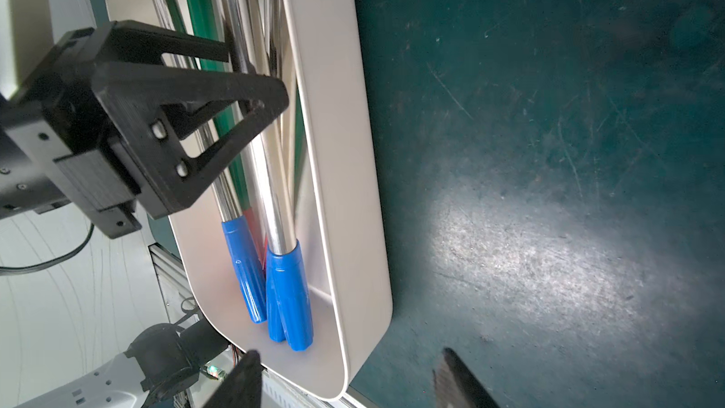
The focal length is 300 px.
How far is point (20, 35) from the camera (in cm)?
13.2
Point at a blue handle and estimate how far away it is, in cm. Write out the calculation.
Position in the image: (239, 240)
Edges: (232, 220), (264, 320)
Apparent span = √((264 - 232)² + (320 - 220)²) = 105 px
Physical span ≈ 11.0 cm
Distance from the camera = focal length × physical span / apparent span = 300 × 11.0 / 105 = 31.4 cm
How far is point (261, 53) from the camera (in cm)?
19.0
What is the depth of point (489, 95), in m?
0.182
